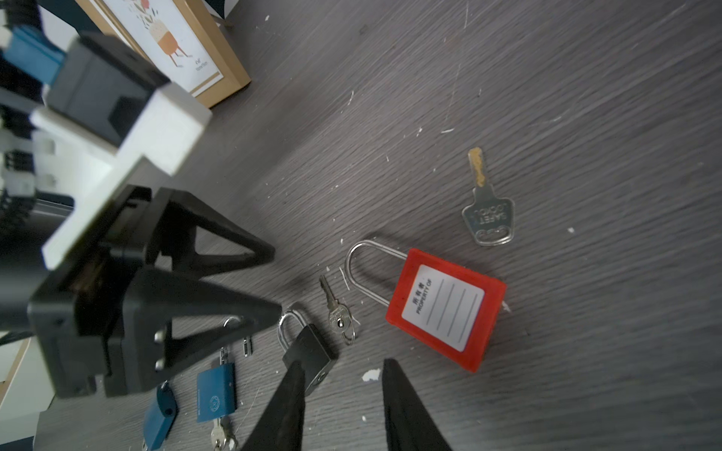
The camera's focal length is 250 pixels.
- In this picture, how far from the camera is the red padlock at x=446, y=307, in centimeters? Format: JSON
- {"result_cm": 11.7}
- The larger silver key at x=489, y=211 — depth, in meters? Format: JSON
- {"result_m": 0.132}
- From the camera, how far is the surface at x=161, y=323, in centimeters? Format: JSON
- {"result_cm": 12.0}
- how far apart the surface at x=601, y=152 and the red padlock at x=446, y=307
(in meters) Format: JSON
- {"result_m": 0.096}
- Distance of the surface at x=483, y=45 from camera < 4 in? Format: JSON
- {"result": false}
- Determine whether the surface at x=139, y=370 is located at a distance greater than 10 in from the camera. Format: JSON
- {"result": false}
